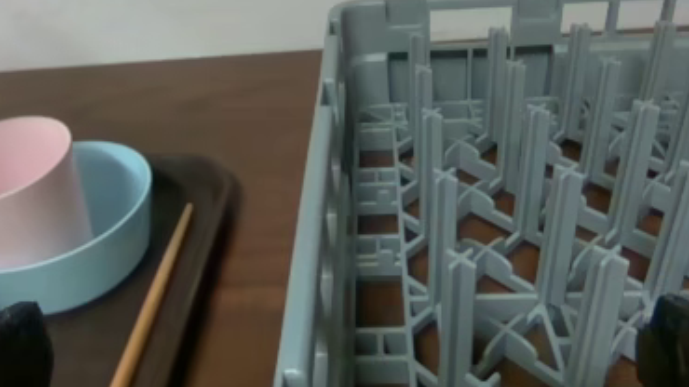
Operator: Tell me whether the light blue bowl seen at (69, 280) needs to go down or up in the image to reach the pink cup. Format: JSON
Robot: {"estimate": "up"}
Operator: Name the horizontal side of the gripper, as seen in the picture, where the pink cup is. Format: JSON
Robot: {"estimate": "left"}
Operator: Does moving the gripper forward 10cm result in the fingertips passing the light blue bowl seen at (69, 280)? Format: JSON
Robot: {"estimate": false}
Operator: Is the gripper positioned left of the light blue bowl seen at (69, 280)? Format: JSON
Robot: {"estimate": false}
